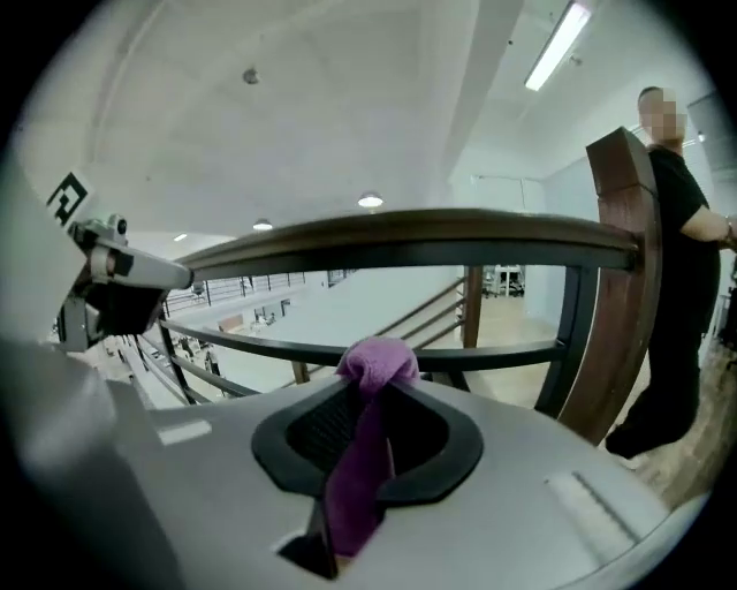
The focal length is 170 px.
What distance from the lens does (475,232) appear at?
20.4 centimetres

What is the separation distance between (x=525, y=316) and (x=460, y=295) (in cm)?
194.9

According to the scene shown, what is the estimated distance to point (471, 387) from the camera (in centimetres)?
109.8

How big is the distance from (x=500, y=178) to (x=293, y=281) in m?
8.384

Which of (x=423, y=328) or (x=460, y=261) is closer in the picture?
(x=460, y=261)

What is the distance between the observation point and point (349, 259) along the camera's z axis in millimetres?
256

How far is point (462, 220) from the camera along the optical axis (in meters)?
0.203

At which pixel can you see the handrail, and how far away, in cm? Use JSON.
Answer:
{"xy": [438, 236], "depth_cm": 21.7}

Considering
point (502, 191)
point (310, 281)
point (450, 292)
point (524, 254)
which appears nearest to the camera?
point (524, 254)

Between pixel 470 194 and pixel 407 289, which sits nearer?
pixel 407 289

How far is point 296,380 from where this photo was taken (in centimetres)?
206.4

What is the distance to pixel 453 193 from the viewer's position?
94.80 inches

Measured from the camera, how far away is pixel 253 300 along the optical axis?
5.364 metres

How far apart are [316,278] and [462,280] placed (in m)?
8.017

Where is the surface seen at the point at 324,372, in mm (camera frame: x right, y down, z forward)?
(-612, 1063, 2063)

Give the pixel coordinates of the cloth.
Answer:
(371,368)

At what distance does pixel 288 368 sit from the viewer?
7.328ft

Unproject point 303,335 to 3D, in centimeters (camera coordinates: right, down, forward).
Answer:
(-87.3, 58.5, 209.2)

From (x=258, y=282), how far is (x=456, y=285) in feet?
22.237

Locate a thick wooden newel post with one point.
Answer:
(623, 317)
